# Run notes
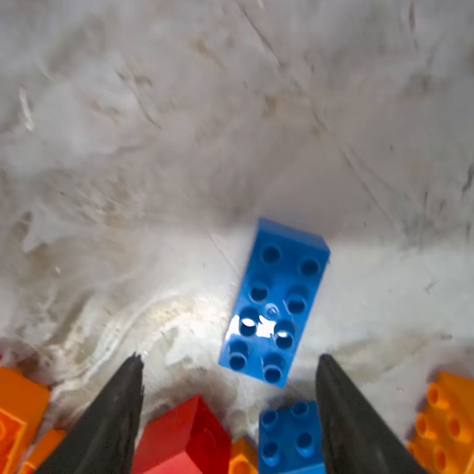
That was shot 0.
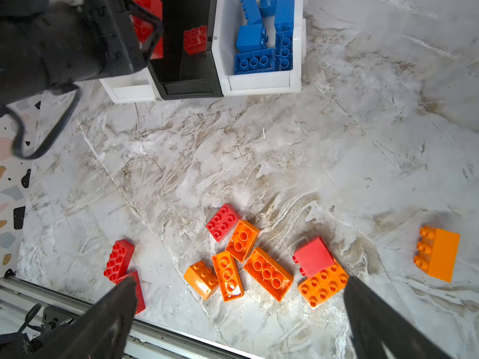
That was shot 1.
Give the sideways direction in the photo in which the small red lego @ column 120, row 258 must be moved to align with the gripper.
Right.

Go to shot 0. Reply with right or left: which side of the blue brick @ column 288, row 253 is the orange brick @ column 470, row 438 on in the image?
Right.

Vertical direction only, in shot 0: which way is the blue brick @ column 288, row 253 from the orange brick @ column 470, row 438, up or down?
Up.

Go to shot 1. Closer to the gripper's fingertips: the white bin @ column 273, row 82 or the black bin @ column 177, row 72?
The white bin.

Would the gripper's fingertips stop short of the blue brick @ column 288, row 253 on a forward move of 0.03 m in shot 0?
Yes.

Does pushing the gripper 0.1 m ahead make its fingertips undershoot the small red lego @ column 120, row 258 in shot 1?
Yes.

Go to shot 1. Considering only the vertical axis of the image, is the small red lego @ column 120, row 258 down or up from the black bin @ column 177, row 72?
Down.

